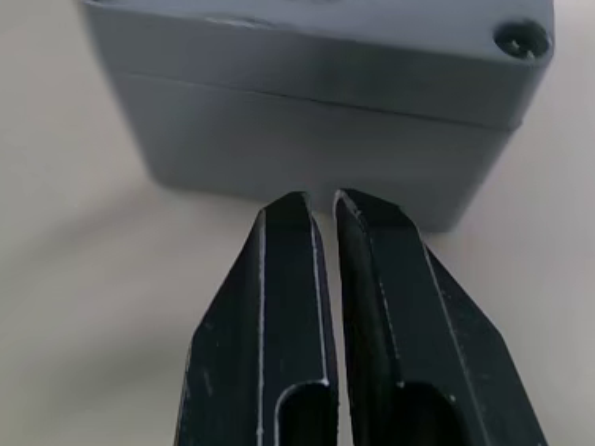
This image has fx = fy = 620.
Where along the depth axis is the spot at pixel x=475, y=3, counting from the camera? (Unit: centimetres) around 9.2 cm
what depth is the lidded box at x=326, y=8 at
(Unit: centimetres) around 9.1 cm
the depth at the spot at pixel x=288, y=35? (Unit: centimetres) around 9.1 cm
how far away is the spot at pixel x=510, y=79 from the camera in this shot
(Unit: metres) around 0.090 m
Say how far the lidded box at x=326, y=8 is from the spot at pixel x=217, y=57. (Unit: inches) around 0.8 in
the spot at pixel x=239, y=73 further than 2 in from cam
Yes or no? yes
